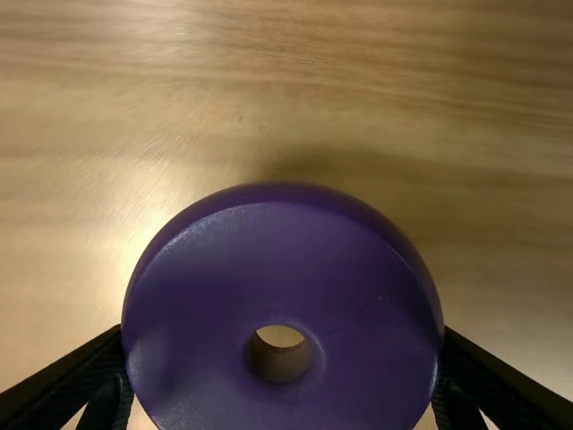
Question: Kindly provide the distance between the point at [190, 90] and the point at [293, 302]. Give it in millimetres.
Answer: 79

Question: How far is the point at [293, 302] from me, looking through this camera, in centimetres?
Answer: 7.5

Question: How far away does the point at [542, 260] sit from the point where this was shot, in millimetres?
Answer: 121

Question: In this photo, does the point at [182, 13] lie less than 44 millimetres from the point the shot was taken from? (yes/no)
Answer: no

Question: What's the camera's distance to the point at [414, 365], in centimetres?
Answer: 7.7

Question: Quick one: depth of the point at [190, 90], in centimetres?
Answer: 11.5

